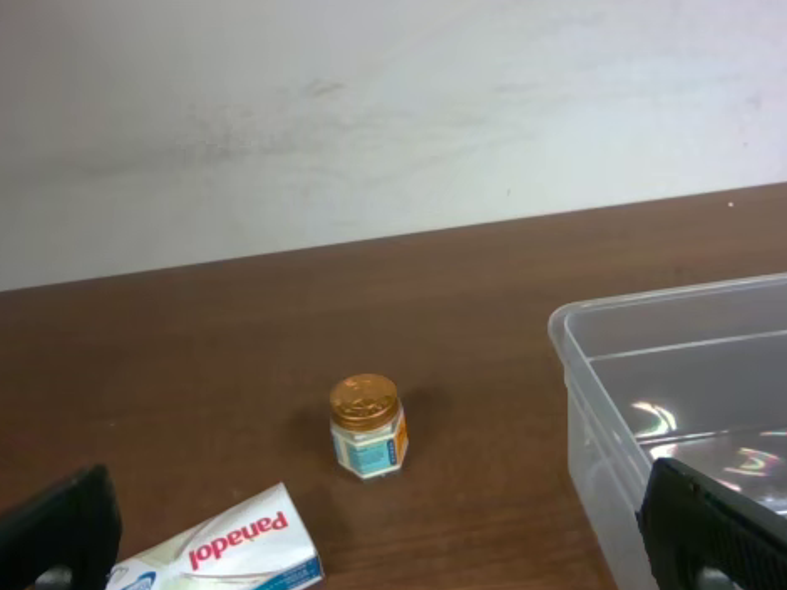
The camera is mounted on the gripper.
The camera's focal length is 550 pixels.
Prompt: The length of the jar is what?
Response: ~6.0 cm

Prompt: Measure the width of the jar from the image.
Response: ~4.3 cm

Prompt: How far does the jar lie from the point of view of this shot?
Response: ~30.8 cm

